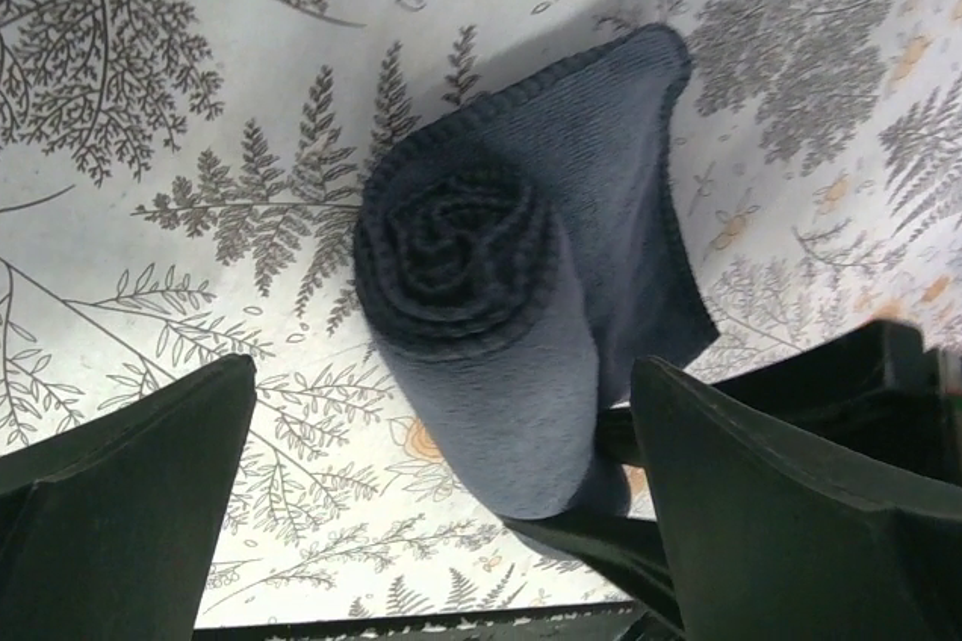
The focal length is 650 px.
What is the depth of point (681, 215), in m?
0.239
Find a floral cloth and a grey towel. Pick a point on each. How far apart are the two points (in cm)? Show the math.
Floral cloth: pixel (117, 89), depth ≈ 13.0 cm
Grey towel: pixel (527, 286), depth ≈ 15.6 cm
Difference across the image ≈ 9.4 cm
Depth difference = 15.6 - 13.0 = 2.6 cm
Straight-line distance = sqrt(difference across the image^2 + depth difference^2) = sqrt(9.4^2 + 2.6^2) = 9.8 cm
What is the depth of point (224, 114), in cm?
14.3
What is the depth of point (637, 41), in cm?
17.5
